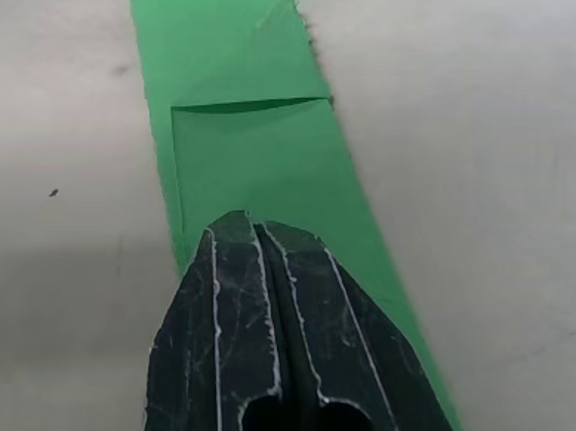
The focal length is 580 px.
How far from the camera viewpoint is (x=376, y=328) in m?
0.071

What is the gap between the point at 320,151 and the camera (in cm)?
11.7

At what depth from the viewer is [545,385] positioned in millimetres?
101

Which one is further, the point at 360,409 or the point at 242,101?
the point at 242,101

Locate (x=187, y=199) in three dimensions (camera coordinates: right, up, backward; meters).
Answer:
(-0.020, 0.003, -0.111)

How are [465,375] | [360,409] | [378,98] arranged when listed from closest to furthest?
[360,409] < [465,375] < [378,98]

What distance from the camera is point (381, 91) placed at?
0.131m

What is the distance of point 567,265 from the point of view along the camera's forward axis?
112mm

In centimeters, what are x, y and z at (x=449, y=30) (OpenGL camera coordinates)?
(3.9, 4.5, -14.1)

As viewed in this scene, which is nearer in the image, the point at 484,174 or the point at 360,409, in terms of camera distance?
the point at 360,409

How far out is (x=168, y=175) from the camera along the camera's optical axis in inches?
4.58

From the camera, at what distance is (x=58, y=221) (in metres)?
0.109

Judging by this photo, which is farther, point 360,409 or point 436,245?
point 436,245

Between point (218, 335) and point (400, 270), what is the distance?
53 millimetres

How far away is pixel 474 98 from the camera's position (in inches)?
5.16

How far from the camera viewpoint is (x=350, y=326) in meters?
0.070

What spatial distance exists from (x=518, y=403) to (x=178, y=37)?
102mm

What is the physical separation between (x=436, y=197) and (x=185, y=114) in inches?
2.13

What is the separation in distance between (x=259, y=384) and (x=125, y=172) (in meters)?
0.068

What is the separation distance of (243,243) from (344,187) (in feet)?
0.130

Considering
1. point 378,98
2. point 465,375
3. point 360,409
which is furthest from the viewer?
point 378,98

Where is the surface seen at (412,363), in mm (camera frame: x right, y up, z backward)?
(14, -17, -69)

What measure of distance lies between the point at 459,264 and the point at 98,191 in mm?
71
